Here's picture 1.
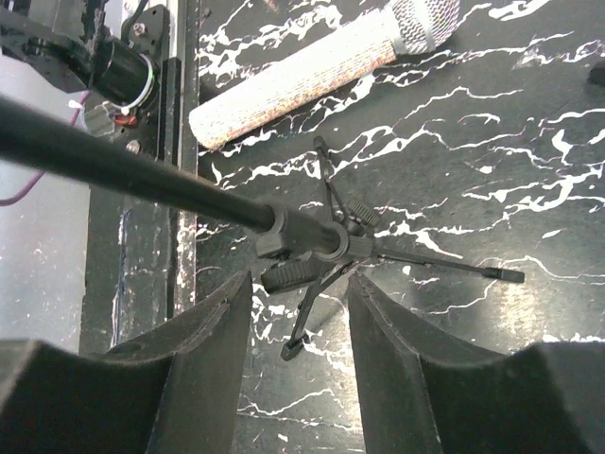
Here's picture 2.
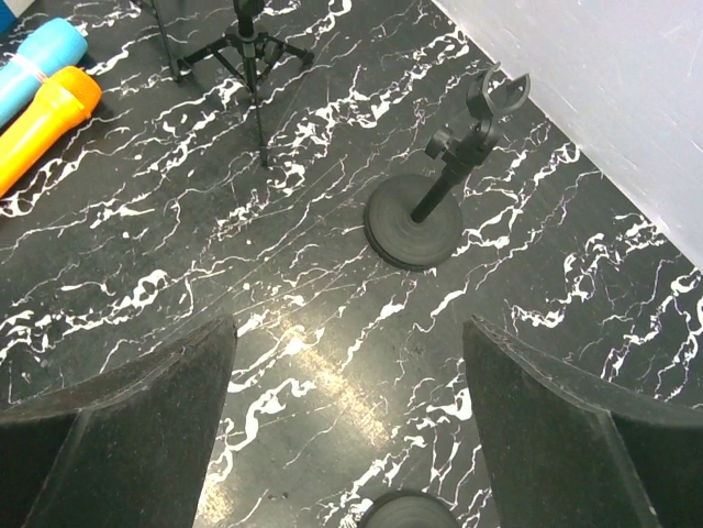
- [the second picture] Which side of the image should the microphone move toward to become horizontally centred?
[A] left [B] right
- [B]
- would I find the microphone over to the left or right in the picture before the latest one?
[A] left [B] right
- [B]
